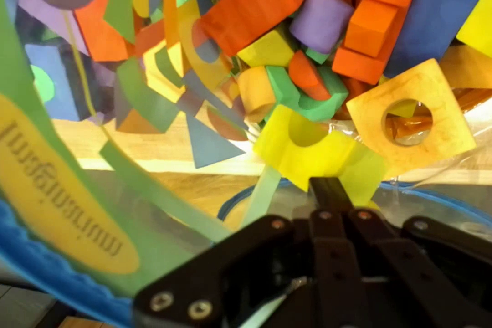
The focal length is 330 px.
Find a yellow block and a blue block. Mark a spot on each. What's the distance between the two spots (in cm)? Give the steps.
Yellow block: at (271, 50), depth: about 27.1 cm
Blue block: at (437, 17), depth: about 23.2 cm
Offset across the image: about 11.5 cm
Depth offset = 27.1 - 23.2 = 3.9 cm
Total distance = sqrt(offset across the image^2 + depth offset^2) = sqrt(11.5^2 + 3.9^2) = 12.1 cm
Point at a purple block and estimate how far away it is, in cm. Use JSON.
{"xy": [321, 19], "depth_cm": 24.4}
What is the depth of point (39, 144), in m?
0.13
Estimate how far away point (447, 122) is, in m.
0.25
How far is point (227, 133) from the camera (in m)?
0.23
